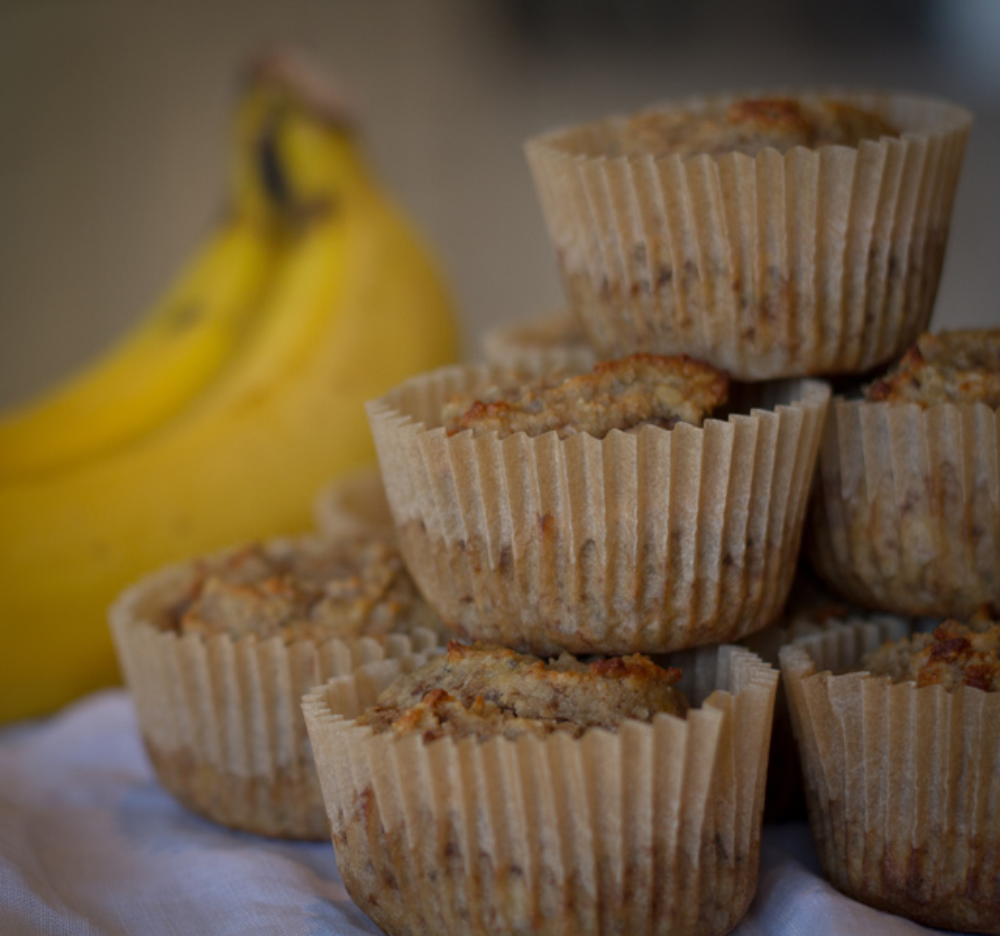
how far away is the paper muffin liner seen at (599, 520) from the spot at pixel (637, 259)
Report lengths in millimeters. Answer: 46
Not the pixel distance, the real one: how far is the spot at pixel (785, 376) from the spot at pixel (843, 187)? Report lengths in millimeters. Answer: 31
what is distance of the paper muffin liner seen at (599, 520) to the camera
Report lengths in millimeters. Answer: 269
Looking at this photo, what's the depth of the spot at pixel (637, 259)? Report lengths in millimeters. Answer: 290
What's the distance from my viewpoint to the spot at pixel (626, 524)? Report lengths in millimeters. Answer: 270
